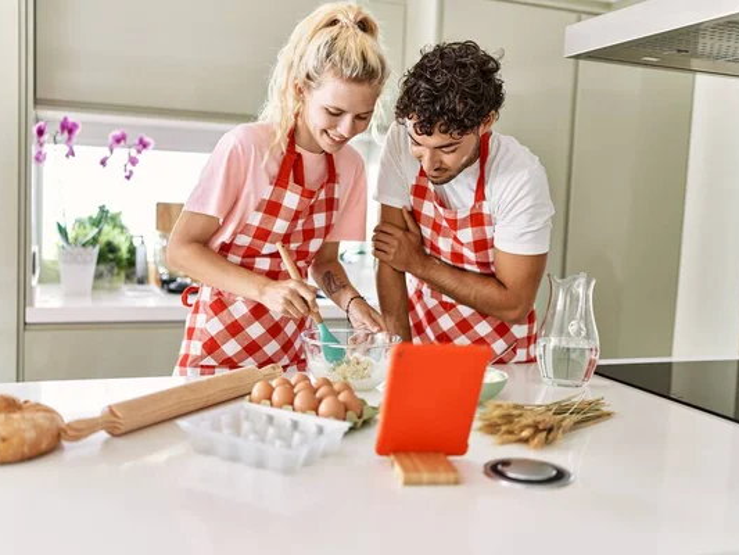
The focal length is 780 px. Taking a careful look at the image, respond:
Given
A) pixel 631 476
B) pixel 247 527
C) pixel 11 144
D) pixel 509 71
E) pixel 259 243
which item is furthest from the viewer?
pixel 509 71

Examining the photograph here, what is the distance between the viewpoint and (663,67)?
1.58 meters

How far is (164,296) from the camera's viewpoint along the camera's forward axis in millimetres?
2501

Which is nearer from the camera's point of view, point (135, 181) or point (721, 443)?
point (721, 443)

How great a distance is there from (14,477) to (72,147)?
2.00 m

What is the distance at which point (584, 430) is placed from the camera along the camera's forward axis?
3.54 feet

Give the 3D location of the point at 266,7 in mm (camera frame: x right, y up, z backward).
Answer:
(-315, 828, -2378)

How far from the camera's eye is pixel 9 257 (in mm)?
2084

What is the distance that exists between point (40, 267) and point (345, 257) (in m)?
1.10

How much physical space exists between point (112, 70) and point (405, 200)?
1.10 metres

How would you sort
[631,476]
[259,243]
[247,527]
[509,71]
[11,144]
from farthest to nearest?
1. [509,71]
2. [11,144]
3. [259,243]
4. [631,476]
5. [247,527]

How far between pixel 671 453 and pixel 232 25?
6.09ft

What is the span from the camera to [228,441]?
0.87m

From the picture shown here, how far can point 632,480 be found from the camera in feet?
2.91

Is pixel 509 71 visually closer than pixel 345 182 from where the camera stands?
No

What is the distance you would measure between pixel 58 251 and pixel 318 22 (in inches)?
55.2

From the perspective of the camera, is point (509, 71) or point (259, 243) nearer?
point (259, 243)

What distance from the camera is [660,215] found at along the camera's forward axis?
9.01 ft

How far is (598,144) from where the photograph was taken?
2653 mm

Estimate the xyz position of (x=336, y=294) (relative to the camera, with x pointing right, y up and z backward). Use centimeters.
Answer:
(-7, -4, -159)

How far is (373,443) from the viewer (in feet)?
3.21

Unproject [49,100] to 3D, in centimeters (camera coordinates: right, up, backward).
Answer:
(-92, 51, -222)

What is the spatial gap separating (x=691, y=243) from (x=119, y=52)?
78.4 inches
